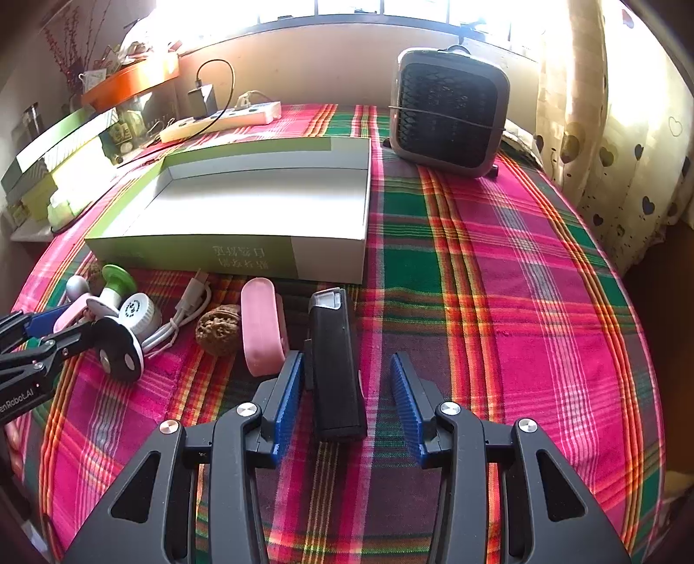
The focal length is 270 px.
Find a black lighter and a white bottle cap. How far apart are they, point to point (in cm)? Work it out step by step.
Black lighter: pixel (331, 367), depth ≈ 10.4 cm
White bottle cap: pixel (138, 314), depth ≈ 12.4 cm
Offset across the image ≈ 11.8 cm
Depth offset = 12.4 − 10.4 = 2.0 cm
Total distance = √(offset across the image² + depth offset²) = √(11.8² + 2.0²) = 12.0 cm
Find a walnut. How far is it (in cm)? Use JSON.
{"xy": [217, 332], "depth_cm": 11.5}
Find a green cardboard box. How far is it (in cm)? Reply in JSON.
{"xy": [283, 208], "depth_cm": 20.6}
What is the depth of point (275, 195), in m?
0.22
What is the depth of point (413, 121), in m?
0.22
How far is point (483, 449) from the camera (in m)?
0.06
